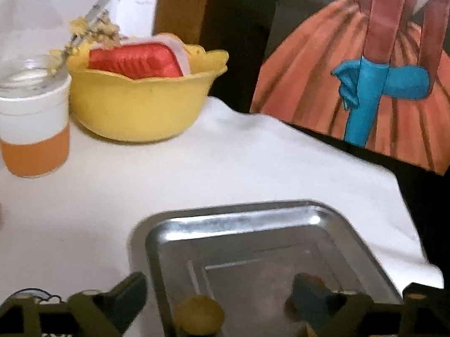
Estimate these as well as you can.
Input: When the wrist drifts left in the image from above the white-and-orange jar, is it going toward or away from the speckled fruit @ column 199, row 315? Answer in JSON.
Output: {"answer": "away from"}
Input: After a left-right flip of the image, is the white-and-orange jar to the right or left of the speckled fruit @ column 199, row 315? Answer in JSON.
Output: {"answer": "right"}
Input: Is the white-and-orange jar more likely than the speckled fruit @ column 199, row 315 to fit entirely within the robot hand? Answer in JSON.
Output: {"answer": "no"}
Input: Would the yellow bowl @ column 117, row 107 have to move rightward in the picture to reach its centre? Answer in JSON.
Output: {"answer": "yes"}
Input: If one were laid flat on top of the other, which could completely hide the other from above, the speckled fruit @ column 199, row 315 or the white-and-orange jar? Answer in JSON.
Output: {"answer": "the white-and-orange jar"}
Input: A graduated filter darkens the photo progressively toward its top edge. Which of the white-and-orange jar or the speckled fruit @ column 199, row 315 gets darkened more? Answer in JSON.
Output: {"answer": "the white-and-orange jar"}
